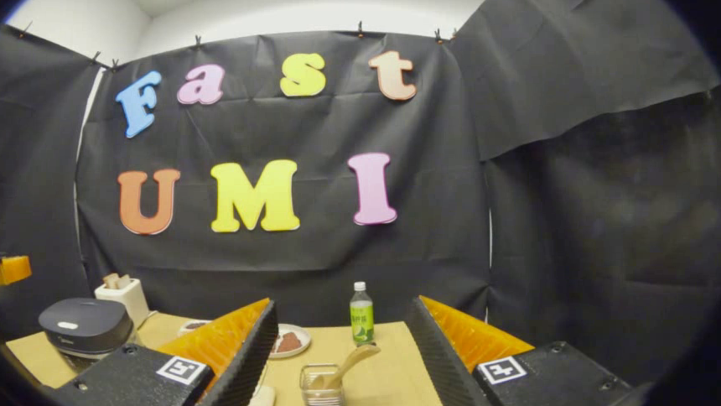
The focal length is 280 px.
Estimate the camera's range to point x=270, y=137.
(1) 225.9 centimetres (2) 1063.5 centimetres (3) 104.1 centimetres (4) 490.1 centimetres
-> (3) 104.1 centimetres
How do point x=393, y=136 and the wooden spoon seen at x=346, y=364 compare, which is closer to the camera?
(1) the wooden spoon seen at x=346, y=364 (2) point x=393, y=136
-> (1) the wooden spoon seen at x=346, y=364
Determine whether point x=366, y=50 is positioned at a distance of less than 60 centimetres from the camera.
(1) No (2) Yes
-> (1) No
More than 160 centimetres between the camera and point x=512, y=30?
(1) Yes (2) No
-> (2) No
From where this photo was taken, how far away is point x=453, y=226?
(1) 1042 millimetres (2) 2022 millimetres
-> (1) 1042 millimetres
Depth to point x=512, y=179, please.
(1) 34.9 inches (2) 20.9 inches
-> (1) 34.9 inches
